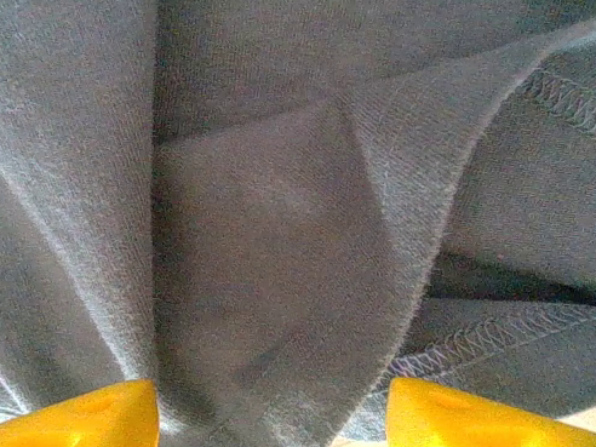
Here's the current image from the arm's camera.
Operator: Less than 20 cm from the camera: is that where pixel (162, 281) is?
Robot: Yes
Operator: Along the viewing direction, how far away is pixel (239, 440)? Round it. Reply in plain English.
Robot: The scene depth at pixel (239, 440) is 11 cm.
Operator: Based on this photo, what's the distance between pixel (239, 440) and pixel (424, 373)? Round it. Reply in plain English.
Robot: The real-world distance between pixel (239, 440) and pixel (424, 373) is approximately 5 cm.
Operator: Which is more close to camera, pixel (483, 427) or pixel (424, 373)? Reply in plain English.
Robot: Between pixel (483, 427) and pixel (424, 373), the one that comes first in depth is pixel (483, 427).
Operator: Pixel (296, 147) — depth? Round it. Reply in plain English.
Robot: Pixel (296, 147) appears at a camera distance of 10 cm.
